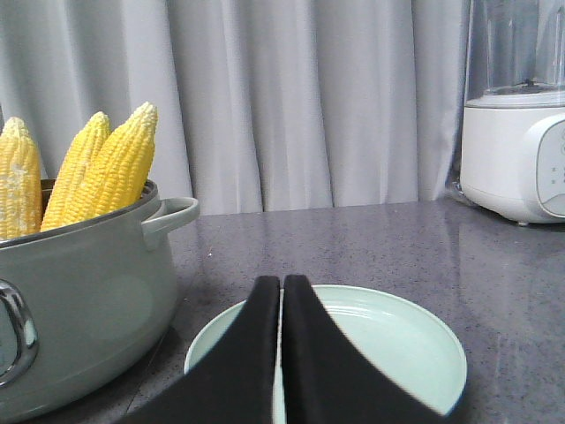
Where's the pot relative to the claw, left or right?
Left
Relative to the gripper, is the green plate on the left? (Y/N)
N
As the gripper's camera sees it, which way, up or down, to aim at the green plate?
Down
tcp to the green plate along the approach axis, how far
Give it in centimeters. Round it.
About 18 cm
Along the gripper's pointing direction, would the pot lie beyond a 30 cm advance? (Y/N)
N
